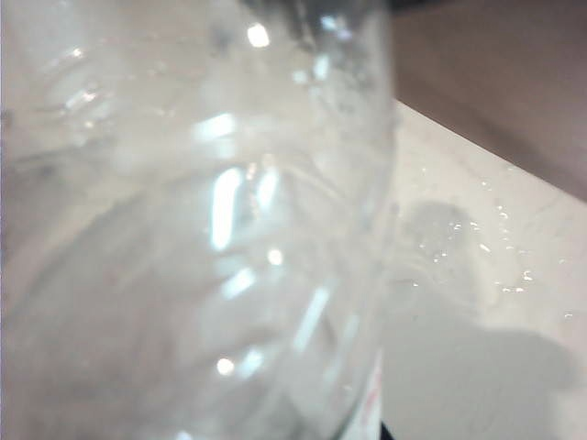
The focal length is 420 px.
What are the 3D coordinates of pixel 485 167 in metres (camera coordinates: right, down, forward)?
(0.134, -0.037, 0.301)

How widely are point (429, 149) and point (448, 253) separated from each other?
0.087m

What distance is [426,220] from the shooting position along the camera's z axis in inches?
10.16

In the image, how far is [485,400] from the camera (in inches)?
7.82

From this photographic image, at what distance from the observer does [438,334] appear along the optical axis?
0.700 ft

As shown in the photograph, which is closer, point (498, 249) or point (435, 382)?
point (435, 382)

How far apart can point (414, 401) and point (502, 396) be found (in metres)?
0.047

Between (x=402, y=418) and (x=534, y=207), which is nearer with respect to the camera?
(x=402, y=418)

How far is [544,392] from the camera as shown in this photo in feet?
0.681

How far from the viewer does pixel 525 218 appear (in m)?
0.278

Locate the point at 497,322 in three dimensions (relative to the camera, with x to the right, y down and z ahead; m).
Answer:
(0.107, 0.056, 0.226)

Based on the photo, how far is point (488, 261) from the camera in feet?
0.817

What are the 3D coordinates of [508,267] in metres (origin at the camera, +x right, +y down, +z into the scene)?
(0.125, 0.029, 0.250)

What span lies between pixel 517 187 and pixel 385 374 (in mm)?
178

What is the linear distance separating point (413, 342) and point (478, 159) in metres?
0.160

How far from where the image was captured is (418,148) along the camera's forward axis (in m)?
0.297

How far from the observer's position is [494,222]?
270 millimetres

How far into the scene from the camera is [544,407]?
0.666 ft

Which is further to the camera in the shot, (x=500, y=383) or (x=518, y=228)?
(x=518, y=228)

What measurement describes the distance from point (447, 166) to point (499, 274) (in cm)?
8.5
